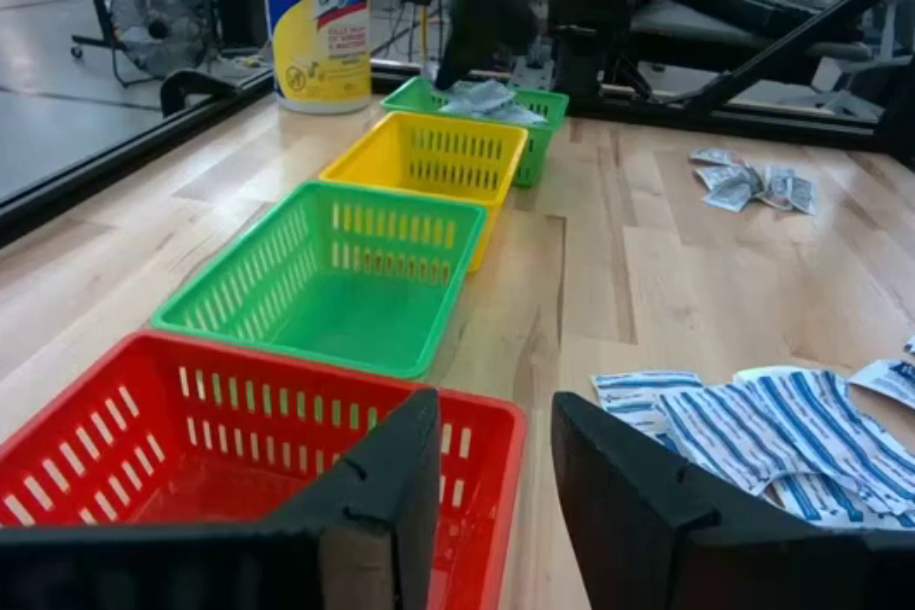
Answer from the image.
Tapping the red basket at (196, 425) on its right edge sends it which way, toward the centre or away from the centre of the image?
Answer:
away from the centre
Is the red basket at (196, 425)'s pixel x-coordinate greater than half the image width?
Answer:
no
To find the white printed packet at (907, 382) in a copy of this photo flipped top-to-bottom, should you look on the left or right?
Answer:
right
